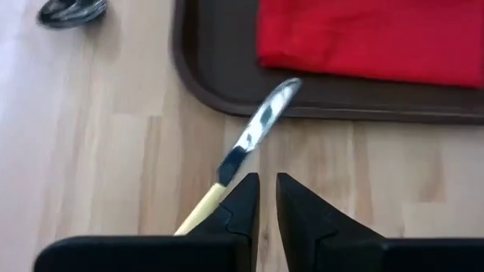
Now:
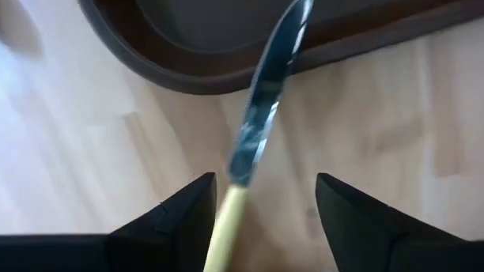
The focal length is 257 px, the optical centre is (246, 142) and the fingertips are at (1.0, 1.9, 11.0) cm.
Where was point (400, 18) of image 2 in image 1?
[339, 108]
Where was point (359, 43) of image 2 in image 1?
[316, 113]
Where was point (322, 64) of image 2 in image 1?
[295, 118]
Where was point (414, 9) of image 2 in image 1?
[347, 105]
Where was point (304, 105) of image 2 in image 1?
[278, 147]
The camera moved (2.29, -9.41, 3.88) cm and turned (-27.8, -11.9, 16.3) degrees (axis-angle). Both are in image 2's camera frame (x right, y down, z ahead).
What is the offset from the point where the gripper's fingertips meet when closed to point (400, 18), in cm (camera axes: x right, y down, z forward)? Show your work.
Match in image 1: (339, 108)
Lens distortion: small
Corrected for the turn = (339, 108) rotated by (27.8, 11.9, -16.3) degrees = (400, -102)
Parallax in y = -102 - 18 = -120 px
Pixels from centre = -102 - 142 = -244 px
Depth = (focal length * move down - pixels from centre * move ahead) / parallax = (257 * (-9.41) - (-244) * 3.88) / (-120) = (-2418.37 - (-946.72)) / (-120) = -1471.65 / (-120) = 12.3 cm
Right of the camera = (x - centre x) * depth / focal length = (400 - 246) * 12.3 / 257 = 7.4 cm
Down from the camera = (y - centre y) * depth / focal length = (18 - 142) * 12.3 / 257 = -5.9 cm
Offset = (right, down, depth) - fingertips = (7.4, -5.9, 12.3) - (1.0, 1.9, 11.0) = (6.4, -7.8, 1.3) cm
If I closed now, would that point be between the fingertips? no
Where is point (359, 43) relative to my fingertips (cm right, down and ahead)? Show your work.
Match in image 1: (316, 113)
Lens distortion: small
Corrected for the turn = (316, 113) rotated by (27.8, 11.9, -16.3) degrees = (366, -79)
Parallax in y = -79 - 43 = -122 px
Pixels from centre = -79 - 142 = -221 px
Depth = (focal length * move down - pixels from centre * move ahead) / parallax = (257 * (-9.41) - (-221) * 3.88) / (-122) = (-2418.37 - (-857.48)) / (-122) = -1560.89 / (-122) = 12.8 cm
Right of the camera = (x - centre x) * depth / focal length = (359 - 246) * 12.8 / 257 = 5.6 cm
Down from the camera = (y - centre y) * depth / focal length = (43 - 142) * 12.8 / 257 = -4.9 cm
Offset = (right, down, depth) - fingertips = (5.6, -4.9, 12.8) - (1.0, 1.9, 11.0) = (4.6, -6.8, 1.8) cm
If I closed now, would that point be between the fingertips? no
